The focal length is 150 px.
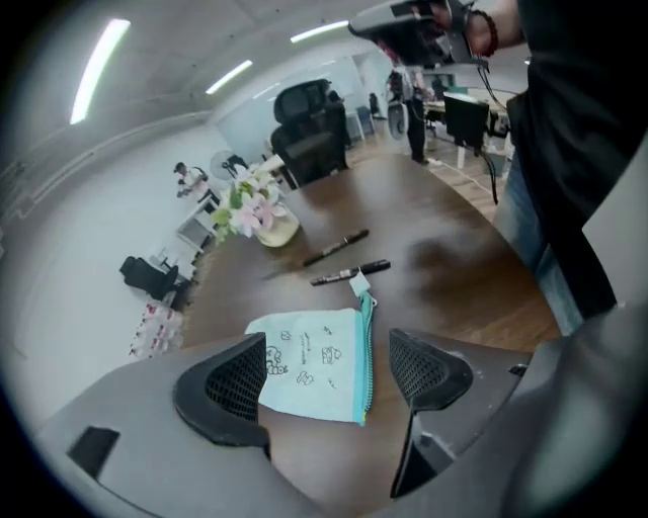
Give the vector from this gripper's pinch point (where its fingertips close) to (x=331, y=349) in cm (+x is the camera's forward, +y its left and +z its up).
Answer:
(8.2, 0.5, -7.3)

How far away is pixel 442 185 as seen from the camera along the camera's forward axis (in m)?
0.30

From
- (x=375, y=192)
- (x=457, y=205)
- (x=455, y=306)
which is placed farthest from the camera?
(x=375, y=192)

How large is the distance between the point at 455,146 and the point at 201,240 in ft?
17.07

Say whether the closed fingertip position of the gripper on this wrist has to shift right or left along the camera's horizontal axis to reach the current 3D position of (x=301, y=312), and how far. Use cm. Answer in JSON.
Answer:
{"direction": "left", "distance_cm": 5.5}

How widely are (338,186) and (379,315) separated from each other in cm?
41.8

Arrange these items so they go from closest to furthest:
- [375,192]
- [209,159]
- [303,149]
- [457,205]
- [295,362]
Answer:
[295,362]
[457,205]
[375,192]
[303,149]
[209,159]

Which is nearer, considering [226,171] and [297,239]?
[297,239]

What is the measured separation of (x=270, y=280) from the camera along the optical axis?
1.067 feet

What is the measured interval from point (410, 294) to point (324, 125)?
0.89 meters

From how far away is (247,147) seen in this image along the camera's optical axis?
12.672 feet

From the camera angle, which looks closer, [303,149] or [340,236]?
[340,236]

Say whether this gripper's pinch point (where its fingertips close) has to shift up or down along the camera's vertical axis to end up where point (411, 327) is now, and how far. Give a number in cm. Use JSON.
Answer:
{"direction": "down", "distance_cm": 3.7}

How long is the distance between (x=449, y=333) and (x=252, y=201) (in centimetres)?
39.3

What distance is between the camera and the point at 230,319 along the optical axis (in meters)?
0.30

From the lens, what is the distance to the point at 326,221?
15.00 inches

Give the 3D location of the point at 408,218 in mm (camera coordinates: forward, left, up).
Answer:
(286, -161, 81)

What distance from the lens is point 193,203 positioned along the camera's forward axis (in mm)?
2604

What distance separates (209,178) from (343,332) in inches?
189.95

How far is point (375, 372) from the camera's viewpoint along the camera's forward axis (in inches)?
6.27

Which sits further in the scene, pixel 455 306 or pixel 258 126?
pixel 258 126

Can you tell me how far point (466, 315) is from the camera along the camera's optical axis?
152 millimetres

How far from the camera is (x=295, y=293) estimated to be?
0.28 m

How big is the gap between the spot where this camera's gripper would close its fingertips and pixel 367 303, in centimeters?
11.3

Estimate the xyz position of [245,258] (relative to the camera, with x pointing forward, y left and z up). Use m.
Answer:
(0.423, 0.249, -0.002)

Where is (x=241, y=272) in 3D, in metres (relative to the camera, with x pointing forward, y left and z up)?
(0.388, 0.242, -0.041)

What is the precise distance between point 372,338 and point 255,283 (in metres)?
0.28
